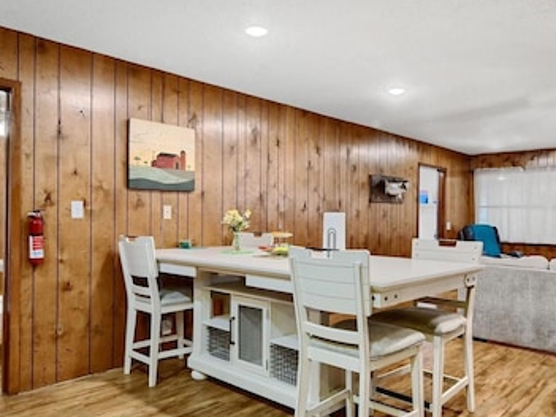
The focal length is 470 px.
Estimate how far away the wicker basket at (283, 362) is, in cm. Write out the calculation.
Edge pixels: (283, 346), (283, 382)
Physical size ~ 22.1 cm
Size in pixels = 382 - 346 = 36 px
Depth = focal length * physical size / size in pixels = 470 * 22.1 / 36 = 288.5 cm
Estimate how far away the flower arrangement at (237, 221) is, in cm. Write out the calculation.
Edge pixels: (222, 220), (251, 220)
Physical size ~ 21.7 cm
Size in pixels = 251 - 222 = 29 px
Depth = focal length * physical size / size in pixels = 470 * 21.7 / 29 = 351.7 cm
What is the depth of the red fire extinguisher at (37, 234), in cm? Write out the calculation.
Edge pixels: (35, 209), (36, 265)
Physical size ~ 37.4 cm
Size in pixels = sqrt((36 - 35)**2 + (265 - 209)**2) = 56 px
Depth = focal length * physical size / size in pixels = 470 * 37.4 / 56 = 313.9 cm
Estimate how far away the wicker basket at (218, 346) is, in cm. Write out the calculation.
Edge pixels: (218, 329), (218, 359)
Physical size ~ 21.0 cm
Size in pixels = 359 - 329 = 30 px
Depth = focal length * physical size / size in pixels = 470 * 21.0 / 30 = 329.0 cm
